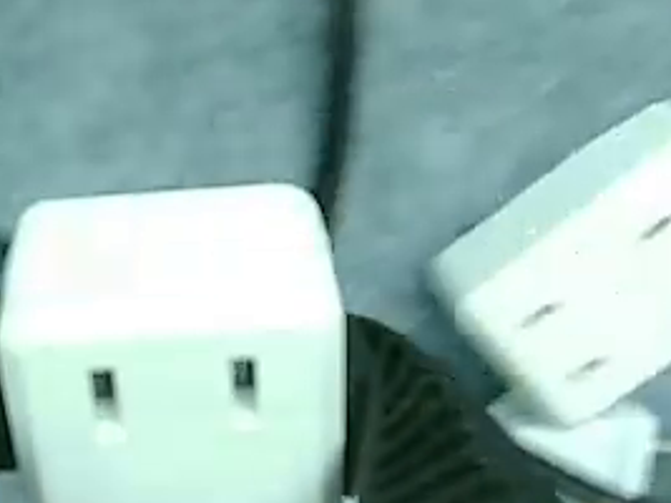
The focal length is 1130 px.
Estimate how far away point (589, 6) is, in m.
0.181
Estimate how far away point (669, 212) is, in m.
0.167
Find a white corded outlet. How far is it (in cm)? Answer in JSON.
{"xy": [169, 333], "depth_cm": 10.3}
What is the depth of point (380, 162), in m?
0.185
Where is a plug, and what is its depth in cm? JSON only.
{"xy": [634, 252], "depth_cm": 16.8}
